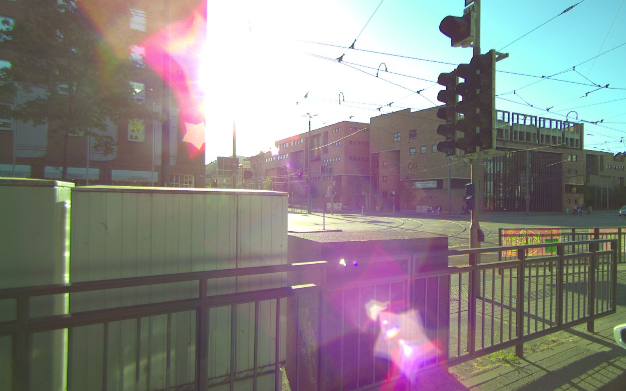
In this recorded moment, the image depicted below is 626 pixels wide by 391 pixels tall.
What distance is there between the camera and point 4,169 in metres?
21.2

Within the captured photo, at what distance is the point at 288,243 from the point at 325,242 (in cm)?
140

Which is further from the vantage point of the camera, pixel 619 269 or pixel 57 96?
pixel 57 96

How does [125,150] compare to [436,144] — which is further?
[125,150]

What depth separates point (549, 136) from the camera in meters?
74.6

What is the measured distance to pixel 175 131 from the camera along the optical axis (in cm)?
2224

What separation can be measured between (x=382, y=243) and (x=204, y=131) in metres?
20.7

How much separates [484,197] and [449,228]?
5333 cm

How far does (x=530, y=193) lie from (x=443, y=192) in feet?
62.1

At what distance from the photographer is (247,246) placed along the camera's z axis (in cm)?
1100

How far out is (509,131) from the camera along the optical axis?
68.5m

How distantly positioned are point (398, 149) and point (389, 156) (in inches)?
93.8

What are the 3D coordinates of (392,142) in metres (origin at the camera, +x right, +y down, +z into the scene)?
(17.47, -11.30, 72.49)

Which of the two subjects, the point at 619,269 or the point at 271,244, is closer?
the point at 619,269

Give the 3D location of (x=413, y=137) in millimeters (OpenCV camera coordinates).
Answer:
(20990, -11559, 68294)

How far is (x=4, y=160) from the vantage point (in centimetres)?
2149

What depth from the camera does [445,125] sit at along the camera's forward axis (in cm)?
530

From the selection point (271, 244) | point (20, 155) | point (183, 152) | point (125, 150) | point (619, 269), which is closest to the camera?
point (619, 269)

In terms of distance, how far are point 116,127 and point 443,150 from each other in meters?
26.0

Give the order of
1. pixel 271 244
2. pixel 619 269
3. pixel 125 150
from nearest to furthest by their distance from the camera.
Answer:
pixel 619 269
pixel 271 244
pixel 125 150

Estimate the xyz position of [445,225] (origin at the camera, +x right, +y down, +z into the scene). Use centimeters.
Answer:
(863, 188, 2121)

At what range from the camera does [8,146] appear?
21640mm

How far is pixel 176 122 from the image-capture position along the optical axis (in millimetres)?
26621
